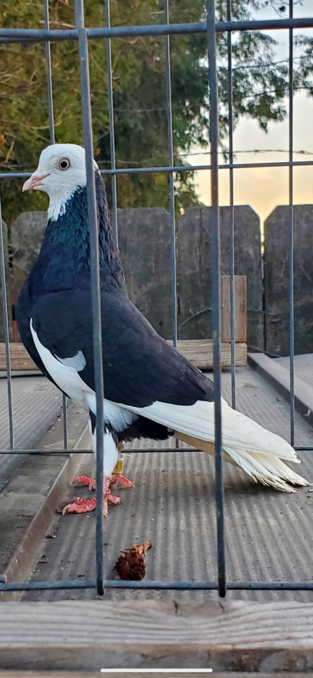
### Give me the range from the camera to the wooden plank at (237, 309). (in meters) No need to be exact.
1.04

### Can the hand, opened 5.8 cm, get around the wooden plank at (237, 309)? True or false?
True.

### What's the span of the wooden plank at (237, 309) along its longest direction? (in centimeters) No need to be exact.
8

